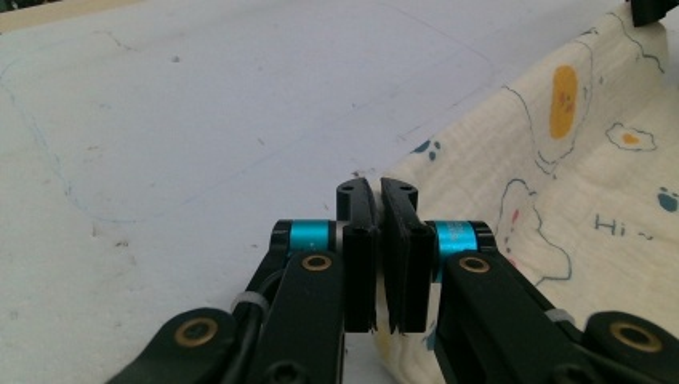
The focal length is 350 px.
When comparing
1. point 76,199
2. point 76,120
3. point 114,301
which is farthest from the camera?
point 76,120

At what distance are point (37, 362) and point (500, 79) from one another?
0.302 metres

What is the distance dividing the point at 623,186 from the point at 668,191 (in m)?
0.025

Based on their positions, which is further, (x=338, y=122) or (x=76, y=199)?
(x=338, y=122)

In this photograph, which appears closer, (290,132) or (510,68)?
(290,132)

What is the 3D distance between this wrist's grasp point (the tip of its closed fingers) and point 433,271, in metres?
0.037

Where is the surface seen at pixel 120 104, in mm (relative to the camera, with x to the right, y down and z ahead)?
(-131, -52, 206)

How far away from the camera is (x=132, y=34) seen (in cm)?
25.4

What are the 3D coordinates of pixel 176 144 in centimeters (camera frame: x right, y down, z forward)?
(-8.9, -2.6, 19.0)

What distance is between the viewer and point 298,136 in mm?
202

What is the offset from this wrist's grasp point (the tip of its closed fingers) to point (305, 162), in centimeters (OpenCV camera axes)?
(-2.9, -2.4, 7.6)

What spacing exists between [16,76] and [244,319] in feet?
0.842

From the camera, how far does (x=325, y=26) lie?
0.285m

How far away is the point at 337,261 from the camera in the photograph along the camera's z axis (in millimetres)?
72

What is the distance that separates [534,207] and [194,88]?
21.2 cm

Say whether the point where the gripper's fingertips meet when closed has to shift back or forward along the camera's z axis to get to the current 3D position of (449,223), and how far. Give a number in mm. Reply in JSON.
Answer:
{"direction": "back", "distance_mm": 29}

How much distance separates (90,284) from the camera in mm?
139

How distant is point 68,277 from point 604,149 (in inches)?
11.58

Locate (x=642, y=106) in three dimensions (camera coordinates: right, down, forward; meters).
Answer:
(0.215, -0.061, 0.245)

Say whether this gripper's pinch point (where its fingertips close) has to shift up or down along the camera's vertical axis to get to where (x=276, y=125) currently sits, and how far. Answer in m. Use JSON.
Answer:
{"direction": "up", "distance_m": 0.047}

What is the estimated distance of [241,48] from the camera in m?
0.254

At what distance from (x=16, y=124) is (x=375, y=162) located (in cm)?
19.9

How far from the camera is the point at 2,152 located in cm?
17.7

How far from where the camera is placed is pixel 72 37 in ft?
0.805

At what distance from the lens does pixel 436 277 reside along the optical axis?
0.080 m

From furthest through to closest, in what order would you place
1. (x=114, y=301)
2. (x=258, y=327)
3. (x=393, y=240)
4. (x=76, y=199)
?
(x=76, y=199), (x=114, y=301), (x=393, y=240), (x=258, y=327)

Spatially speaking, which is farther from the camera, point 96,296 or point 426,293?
point 96,296
